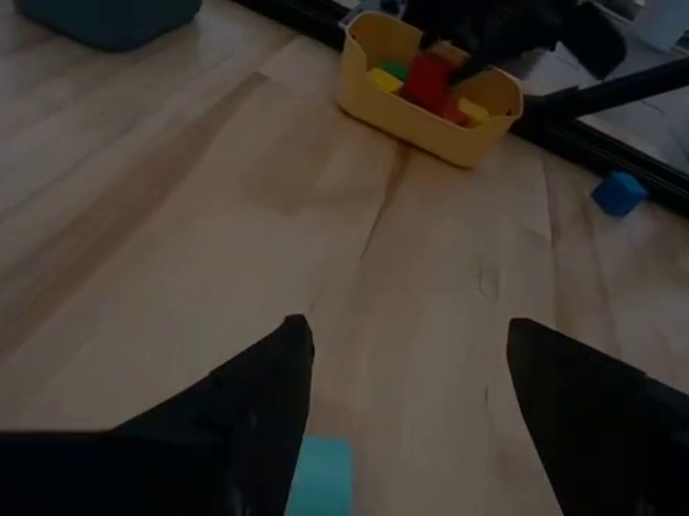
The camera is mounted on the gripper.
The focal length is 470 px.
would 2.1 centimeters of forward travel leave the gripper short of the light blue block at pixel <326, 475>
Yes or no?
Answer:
Yes
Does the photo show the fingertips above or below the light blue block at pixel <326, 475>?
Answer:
Above
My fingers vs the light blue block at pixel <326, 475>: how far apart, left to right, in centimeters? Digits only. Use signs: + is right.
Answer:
-3
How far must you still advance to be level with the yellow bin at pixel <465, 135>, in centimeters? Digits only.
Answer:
28
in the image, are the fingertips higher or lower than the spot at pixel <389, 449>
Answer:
Higher
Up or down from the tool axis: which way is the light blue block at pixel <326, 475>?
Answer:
down
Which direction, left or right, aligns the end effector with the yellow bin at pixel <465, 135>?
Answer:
right
